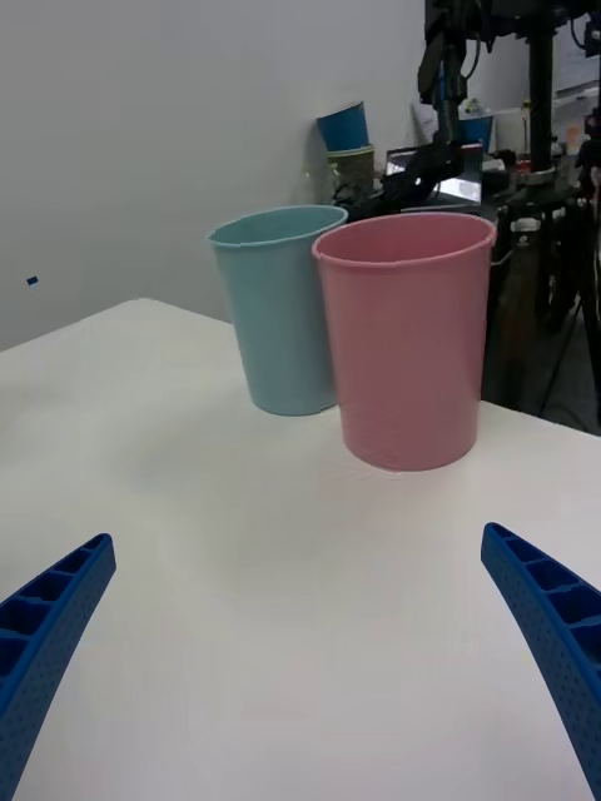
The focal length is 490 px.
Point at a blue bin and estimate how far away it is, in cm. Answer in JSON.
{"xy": [279, 307], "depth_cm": 54.5}
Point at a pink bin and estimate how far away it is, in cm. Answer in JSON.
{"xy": [401, 352], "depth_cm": 42.9}
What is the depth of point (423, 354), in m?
0.428
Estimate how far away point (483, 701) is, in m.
0.312
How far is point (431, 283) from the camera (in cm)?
39.3
